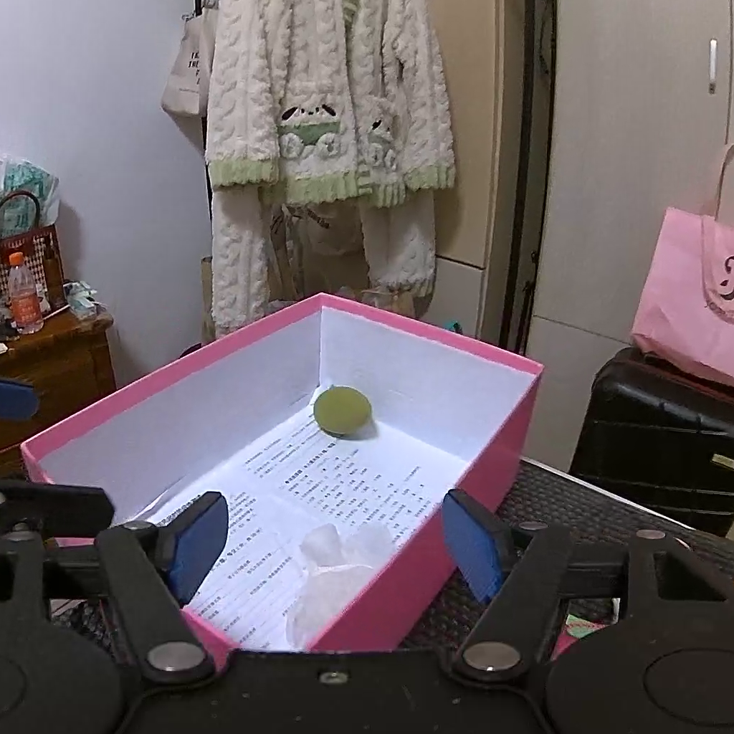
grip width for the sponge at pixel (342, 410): 5 centimetres.
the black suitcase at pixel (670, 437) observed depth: 77 centimetres.
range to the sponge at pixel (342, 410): 45 centimetres.
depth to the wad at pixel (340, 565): 30 centimetres.
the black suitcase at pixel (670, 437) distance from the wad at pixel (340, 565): 74 centimetres.
